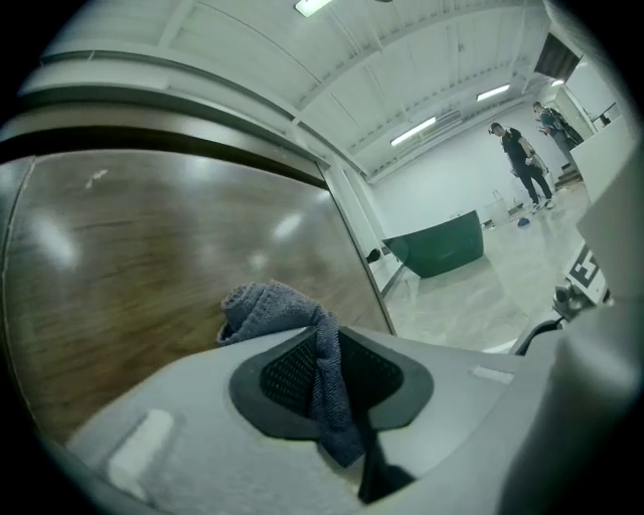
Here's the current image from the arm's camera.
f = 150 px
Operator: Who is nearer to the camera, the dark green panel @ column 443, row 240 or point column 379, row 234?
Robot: the dark green panel @ column 443, row 240
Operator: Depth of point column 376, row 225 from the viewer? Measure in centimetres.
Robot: 308.3cm
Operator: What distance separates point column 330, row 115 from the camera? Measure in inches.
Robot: 76.5in
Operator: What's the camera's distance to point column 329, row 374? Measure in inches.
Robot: 3.5in
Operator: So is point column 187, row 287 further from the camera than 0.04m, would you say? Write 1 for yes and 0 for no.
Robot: 1
